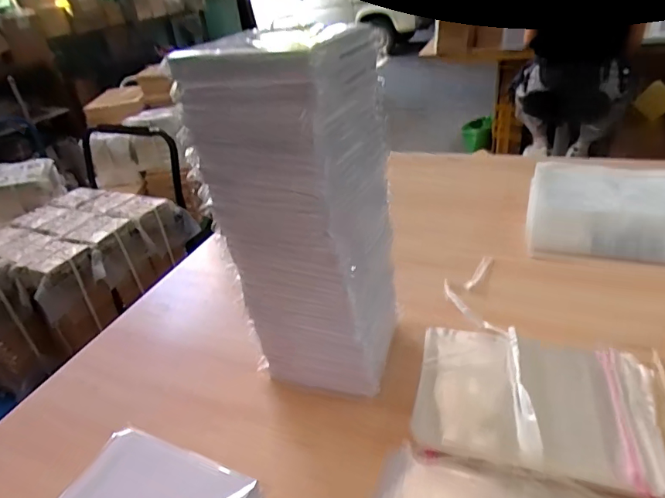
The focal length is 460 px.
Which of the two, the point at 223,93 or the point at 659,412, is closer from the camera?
the point at 223,93

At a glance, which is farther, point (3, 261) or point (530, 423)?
point (3, 261)

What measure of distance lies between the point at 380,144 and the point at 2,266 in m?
1.309

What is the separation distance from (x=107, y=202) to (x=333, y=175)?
148.9 centimetres

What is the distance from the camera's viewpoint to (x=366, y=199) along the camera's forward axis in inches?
20.19

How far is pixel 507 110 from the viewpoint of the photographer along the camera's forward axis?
249.1cm

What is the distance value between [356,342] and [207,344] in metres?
0.392

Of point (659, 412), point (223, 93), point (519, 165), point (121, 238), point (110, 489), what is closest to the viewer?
point (110, 489)

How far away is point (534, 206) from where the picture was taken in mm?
858

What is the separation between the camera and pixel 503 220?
0.925 m

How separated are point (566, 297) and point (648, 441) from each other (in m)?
0.276

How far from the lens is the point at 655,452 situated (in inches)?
18.81

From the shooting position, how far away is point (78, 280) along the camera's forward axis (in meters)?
1.385

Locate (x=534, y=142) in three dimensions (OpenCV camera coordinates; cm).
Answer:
(107.9, -56.7, 244.0)

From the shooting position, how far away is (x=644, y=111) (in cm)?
217.7

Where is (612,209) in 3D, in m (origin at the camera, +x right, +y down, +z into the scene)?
(0.497, -0.069, 0.813)

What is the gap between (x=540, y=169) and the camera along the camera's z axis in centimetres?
101.4

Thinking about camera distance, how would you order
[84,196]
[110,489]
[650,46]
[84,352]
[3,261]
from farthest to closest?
[650,46] → [84,196] → [3,261] → [84,352] → [110,489]

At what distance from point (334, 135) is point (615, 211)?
63.1 cm

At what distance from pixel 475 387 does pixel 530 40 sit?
6.091 feet

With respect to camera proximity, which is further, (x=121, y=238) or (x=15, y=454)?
(x=121, y=238)

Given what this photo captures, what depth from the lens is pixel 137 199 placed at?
1626 millimetres

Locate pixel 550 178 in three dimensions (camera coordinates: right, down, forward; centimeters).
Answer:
(46.1, -14.9, 96.5)
